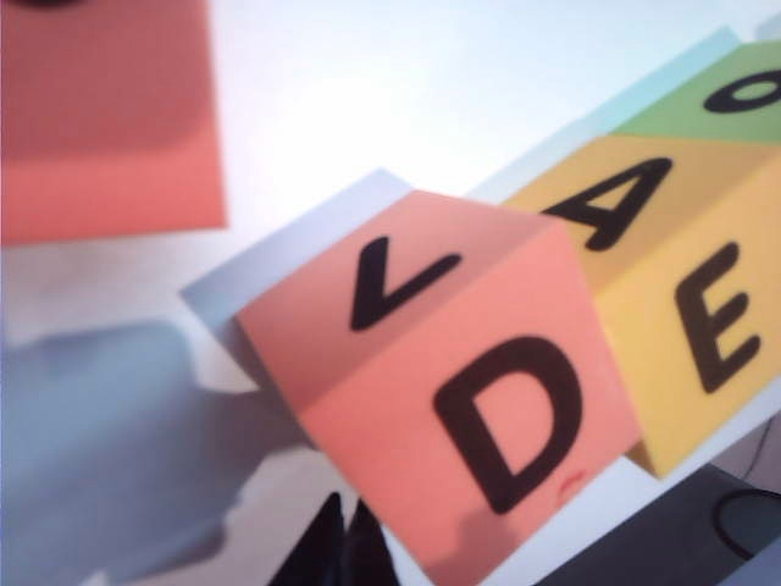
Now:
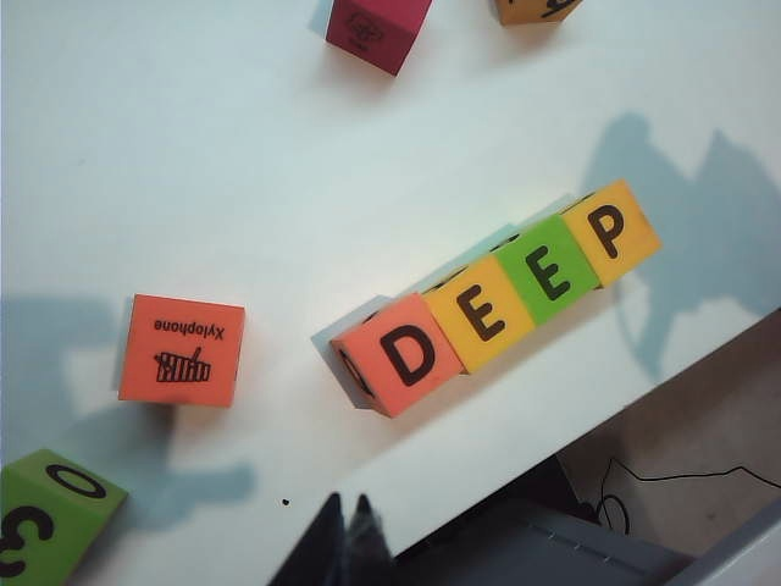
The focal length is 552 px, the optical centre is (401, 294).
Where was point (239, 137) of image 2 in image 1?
out of view
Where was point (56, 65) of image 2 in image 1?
out of view
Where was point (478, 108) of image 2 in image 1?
out of view
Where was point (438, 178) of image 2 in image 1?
out of view
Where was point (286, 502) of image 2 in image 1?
out of view
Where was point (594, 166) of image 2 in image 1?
out of view
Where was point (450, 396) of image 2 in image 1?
hidden
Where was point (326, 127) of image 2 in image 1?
out of view
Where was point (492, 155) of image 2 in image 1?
out of view
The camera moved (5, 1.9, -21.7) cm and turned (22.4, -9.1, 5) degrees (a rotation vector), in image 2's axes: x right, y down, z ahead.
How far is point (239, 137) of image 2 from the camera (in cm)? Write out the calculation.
Match in image 1: out of view, so can't triangulate
Depth by eye ≈ 33.6 cm
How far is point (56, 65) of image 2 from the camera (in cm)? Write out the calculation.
Match in image 1: out of view, so can't triangulate
Depth by eye ≈ 31.4 cm
